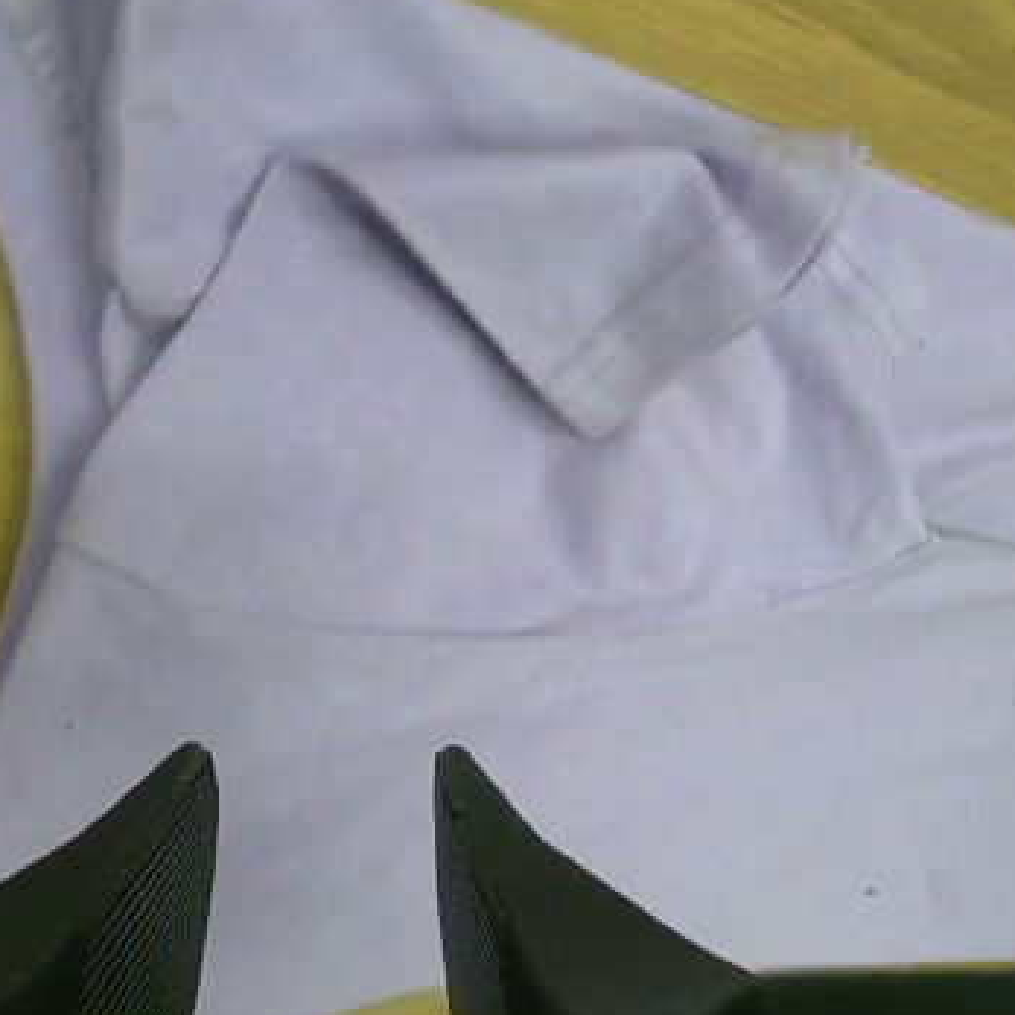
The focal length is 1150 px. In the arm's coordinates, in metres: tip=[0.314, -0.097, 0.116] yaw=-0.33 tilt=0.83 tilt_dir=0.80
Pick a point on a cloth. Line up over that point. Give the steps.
Cloth: at (523, 406)
Where the gripper would land: (131, 653)
Gap right in the image ≈ 0.090 m
Gap up in the image ≈ 0.052 m
Image right, in the arm's axes = (cos(yaw), sin(yaw)) = (cos(-0.33), sin(-0.33)) = (0.946, -0.324)
Image up, in the arm's axes = (-sin(yaw), cos(yaw)) = (0.324, 0.946)
Move = gap right × image right + gap up × image up = 0.090 × (0.946, -0.324) + 0.052 × (0.324, 0.946) = (0.102, 0.020) m
Goal = tip + move = (0.314, -0.097) + (0.102, 0.020) = (0.416, -0.077) m
Distance to move = √(0.102² + 0.020²) = 0.104 m
Lined up already (within 0.02 m)? 0.104 ≥ 0.02, so no
